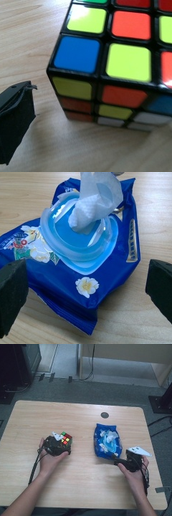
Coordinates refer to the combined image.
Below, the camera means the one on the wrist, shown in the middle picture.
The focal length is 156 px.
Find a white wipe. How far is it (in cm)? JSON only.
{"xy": [96, 197], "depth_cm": 15.8}
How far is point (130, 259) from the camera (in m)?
0.156
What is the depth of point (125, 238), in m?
0.181
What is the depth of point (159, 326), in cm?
13.7
